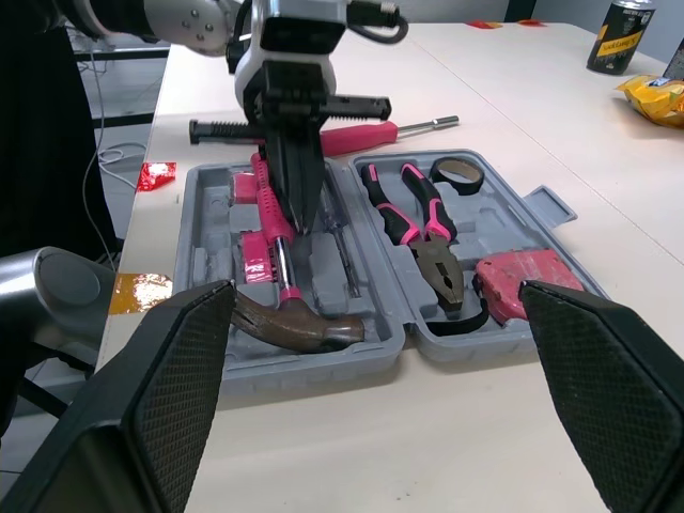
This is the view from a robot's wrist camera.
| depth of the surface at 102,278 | 40.7 centimetres |
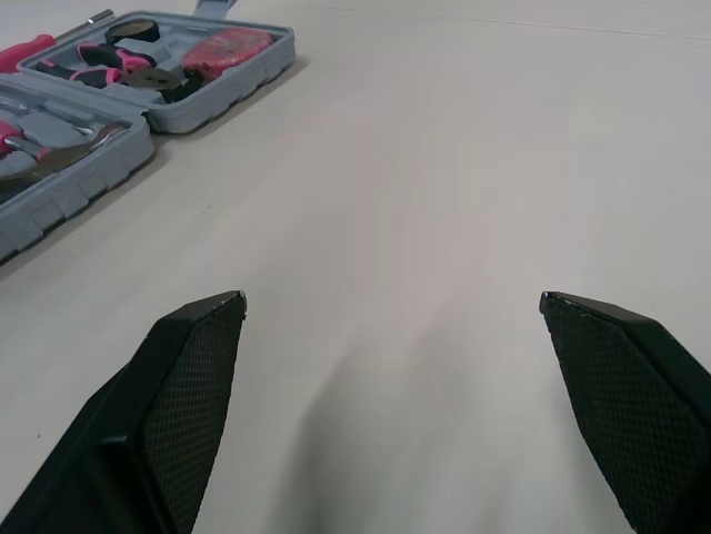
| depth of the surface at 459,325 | 14.5 centimetres |
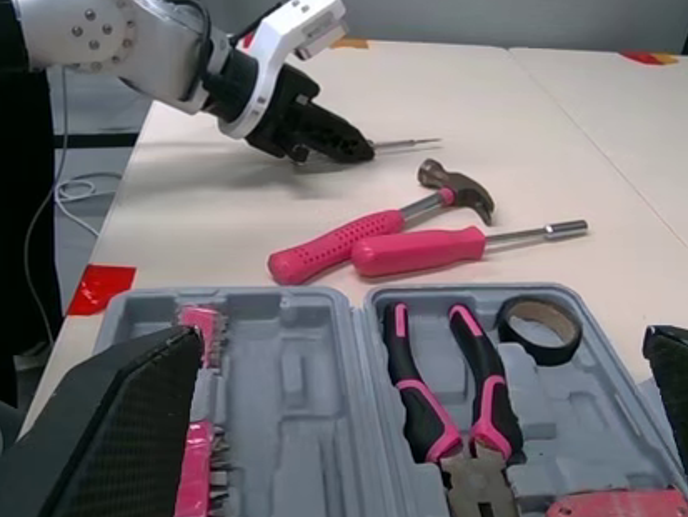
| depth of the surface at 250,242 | 40.7 centimetres |
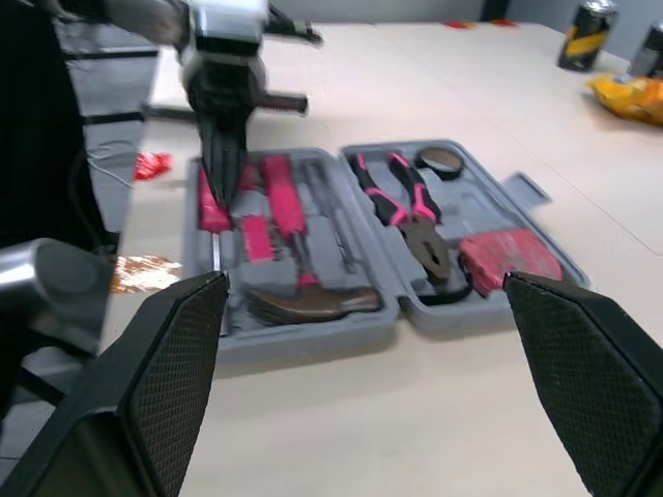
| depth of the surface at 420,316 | 23.5 centimetres |
